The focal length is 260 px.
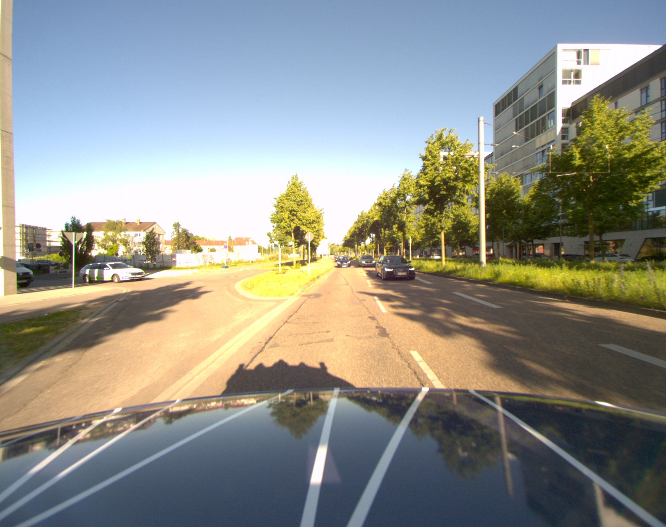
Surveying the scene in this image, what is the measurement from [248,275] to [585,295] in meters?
21.0

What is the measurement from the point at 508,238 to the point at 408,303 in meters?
46.5

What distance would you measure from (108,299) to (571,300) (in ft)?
57.2

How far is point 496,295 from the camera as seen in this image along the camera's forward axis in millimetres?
9827

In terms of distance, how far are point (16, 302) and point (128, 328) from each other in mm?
9404

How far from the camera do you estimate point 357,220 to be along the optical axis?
48.9 m

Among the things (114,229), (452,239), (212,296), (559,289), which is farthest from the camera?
(114,229)

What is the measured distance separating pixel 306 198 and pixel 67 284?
20.6m

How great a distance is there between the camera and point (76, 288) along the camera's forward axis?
1638 centimetres

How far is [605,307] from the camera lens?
6618 mm

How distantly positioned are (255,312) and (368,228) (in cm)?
4146

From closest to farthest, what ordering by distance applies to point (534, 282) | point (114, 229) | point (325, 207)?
1. point (534, 282)
2. point (325, 207)
3. point (114, 229)

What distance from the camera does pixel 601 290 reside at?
23.2 feet

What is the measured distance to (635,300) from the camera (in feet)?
20.6

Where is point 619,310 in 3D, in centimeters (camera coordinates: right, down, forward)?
(696, 114, 627)

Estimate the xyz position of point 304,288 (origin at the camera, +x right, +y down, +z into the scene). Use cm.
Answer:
(-135, 120, 1268)

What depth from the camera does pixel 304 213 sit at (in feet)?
96.3

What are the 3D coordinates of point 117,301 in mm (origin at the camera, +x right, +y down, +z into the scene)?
(-8977, 1575, 11120)

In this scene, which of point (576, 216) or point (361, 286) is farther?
point (576, 216)

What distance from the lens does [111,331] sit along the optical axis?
646cm

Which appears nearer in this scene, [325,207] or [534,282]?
[534,282]

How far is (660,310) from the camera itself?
5.62 meters

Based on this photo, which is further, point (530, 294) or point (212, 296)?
point (212, 296)
